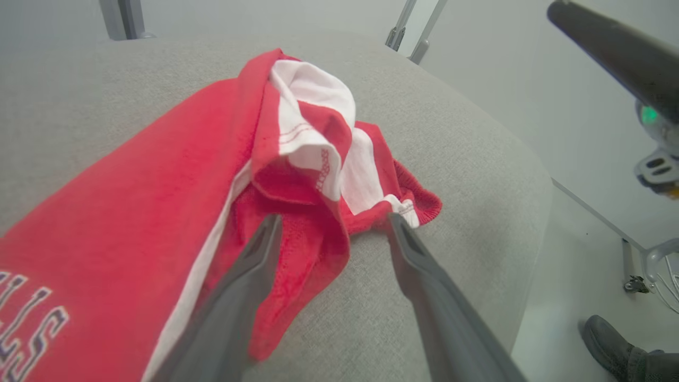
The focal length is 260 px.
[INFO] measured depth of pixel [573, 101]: 33.5 inches.
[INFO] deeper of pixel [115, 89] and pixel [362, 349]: Pixel [115, 89].
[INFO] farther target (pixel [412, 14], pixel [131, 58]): Pixel [412, 14].
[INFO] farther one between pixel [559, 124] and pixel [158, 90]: Pixel [559, 124].
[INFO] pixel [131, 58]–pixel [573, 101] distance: 46.6 inches.
